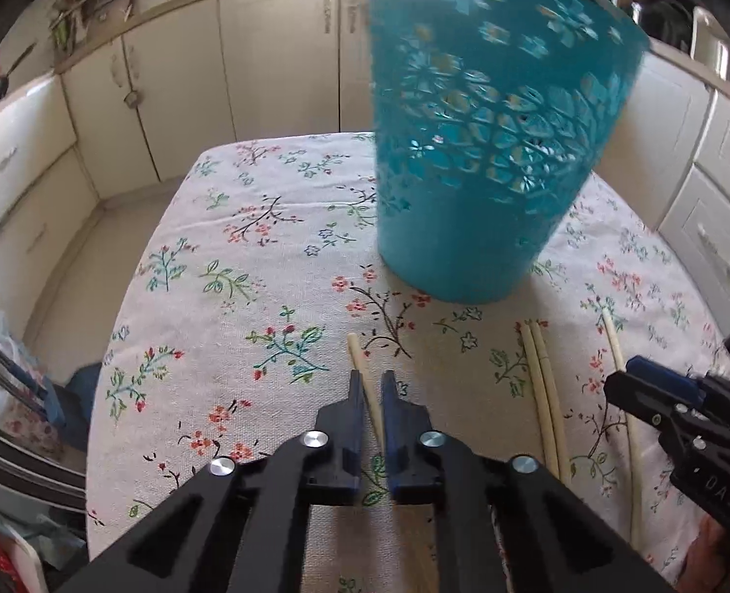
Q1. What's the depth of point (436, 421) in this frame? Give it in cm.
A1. 12.0

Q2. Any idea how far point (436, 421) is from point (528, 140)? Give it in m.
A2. 0.116

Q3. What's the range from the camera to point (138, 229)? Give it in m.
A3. 0.887

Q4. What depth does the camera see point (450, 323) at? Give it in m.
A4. 0.153

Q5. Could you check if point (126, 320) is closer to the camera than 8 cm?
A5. no

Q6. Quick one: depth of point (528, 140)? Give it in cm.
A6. 7.8

